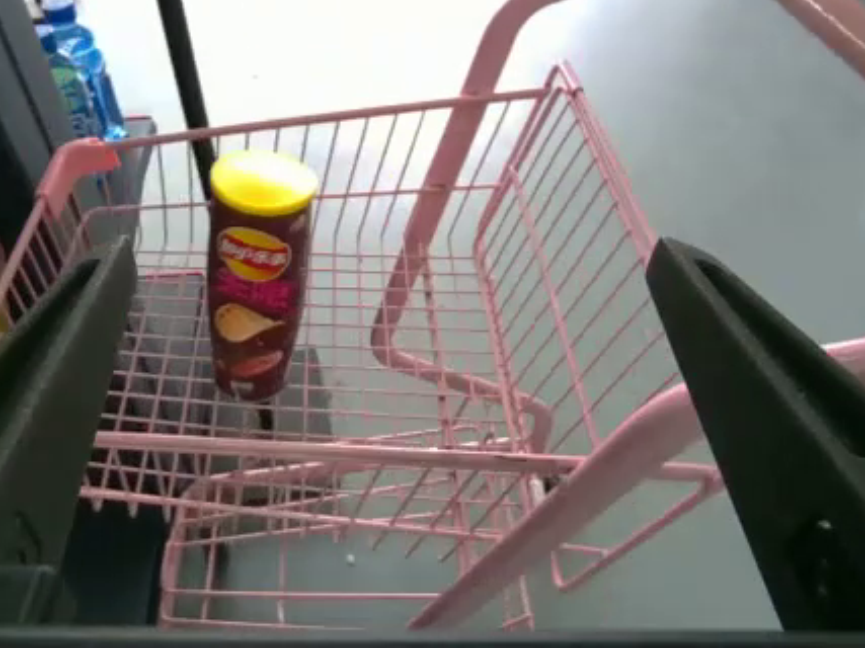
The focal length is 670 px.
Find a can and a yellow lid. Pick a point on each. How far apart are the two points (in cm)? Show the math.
Can: at (244, 235), depth ~ 38.8 cm
Yellow lid: at (266, 175), depth ~ 39.1 cm
Offset in the image plane ~ 3.8 cm
Depth offset = 39.1 - 38.8 = 0.3 cm
Distance = sqrt(offset in the image plane**2 + depth offset**2) = sqrt(3.8**2 + 0.3**2) = 3.8 cm
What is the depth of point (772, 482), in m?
0.085
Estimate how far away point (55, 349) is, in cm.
9.2
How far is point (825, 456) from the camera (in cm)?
7.5
